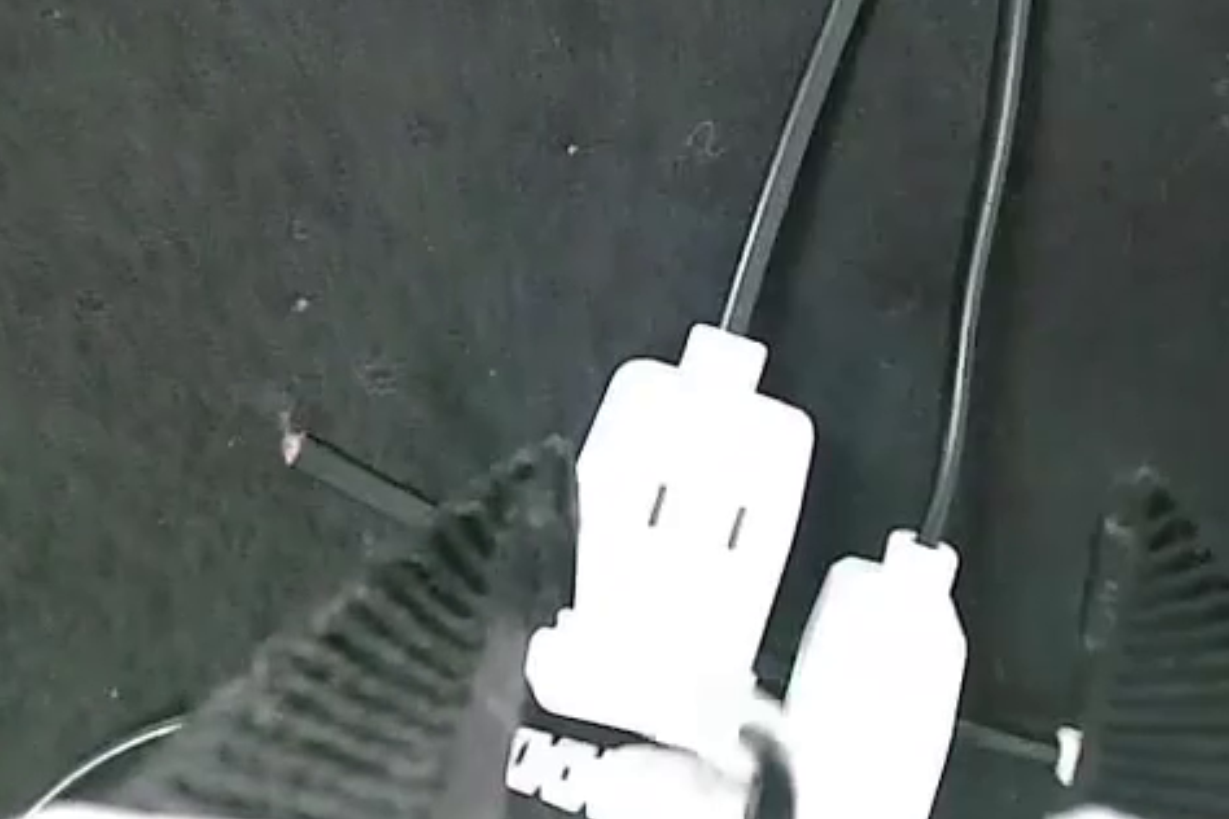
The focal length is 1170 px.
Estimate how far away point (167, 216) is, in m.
0.176
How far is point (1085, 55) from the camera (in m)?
0.176
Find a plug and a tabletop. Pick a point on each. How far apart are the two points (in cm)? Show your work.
Plug: pixel (872, 703), depth ≈ 15.5 cm
Tabletop: pixel (260, 16), depth ≈ 17.3 cm
Offset across the image ≈ 12.8 cm
Depth offset = 17.3 − 15.5 = 1.8 cm
Distance = √(offset across the image² + depth offset²) = √(12.8² + 1.8²) = 12.9 cm
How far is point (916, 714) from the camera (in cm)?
15.5
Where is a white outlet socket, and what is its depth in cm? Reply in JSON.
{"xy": [685, 535], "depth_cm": 15.7}
